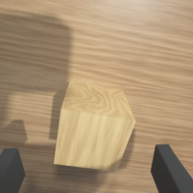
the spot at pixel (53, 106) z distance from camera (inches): 5
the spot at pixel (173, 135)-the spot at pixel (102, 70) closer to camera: spot at pixel (102, 70)
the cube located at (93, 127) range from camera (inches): 4
